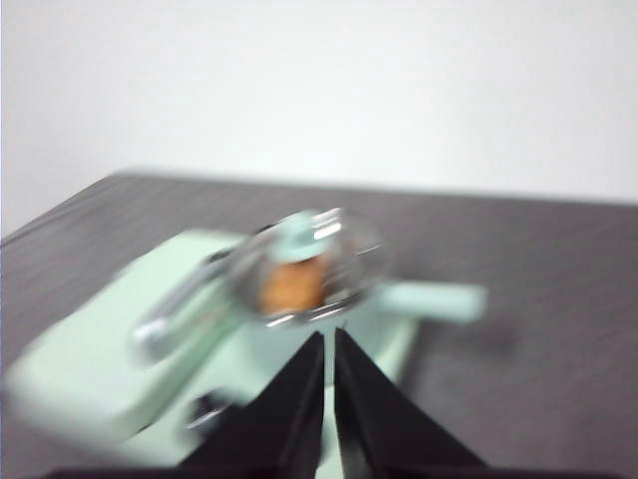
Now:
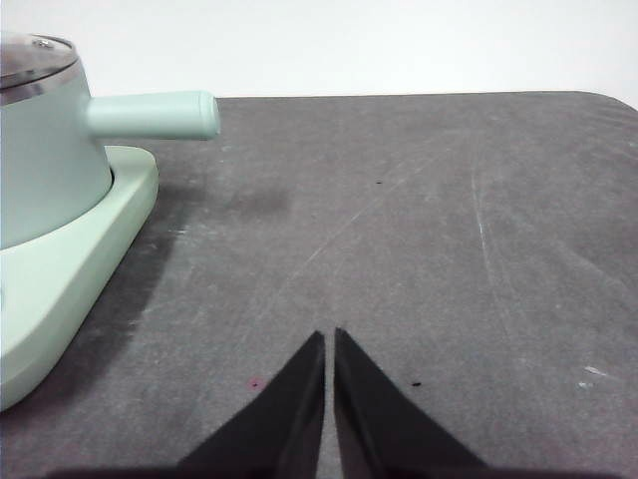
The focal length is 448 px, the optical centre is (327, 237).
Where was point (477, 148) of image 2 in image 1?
out of view
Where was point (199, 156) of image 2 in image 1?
[442, 268]
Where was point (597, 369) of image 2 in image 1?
out of view
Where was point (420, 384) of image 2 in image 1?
out of view
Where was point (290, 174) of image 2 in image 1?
[524, 305]
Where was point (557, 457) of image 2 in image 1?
out of view
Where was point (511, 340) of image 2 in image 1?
out of view
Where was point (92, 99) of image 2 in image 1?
[393, 283]
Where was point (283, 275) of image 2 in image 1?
[518, 430]
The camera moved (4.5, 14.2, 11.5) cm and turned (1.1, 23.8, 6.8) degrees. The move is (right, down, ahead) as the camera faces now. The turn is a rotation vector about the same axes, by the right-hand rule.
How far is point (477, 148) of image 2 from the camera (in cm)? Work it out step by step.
In image 1: out of view, so can't triangulate
Depth: about 51.8 cm
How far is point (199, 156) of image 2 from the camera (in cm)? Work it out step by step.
In image 1: (442, 268)
Lens distortion: small
With the camera's turn undone = (442, 268) rotated by (-1.1, -23.8, -6.8) degrees = (257, 274)
Shift in y = 274 - 156 = 118 px
Pixels from centre = 274 - 237 = 37 px
Depth = (focal length * move down - pixels from centre * move ahead) / shift = (448 * 14.2 - 37 * 11.5) / 118 = (6361.6 - 425.5) / 118 = 5936.1 / 118 = 50.3 cm
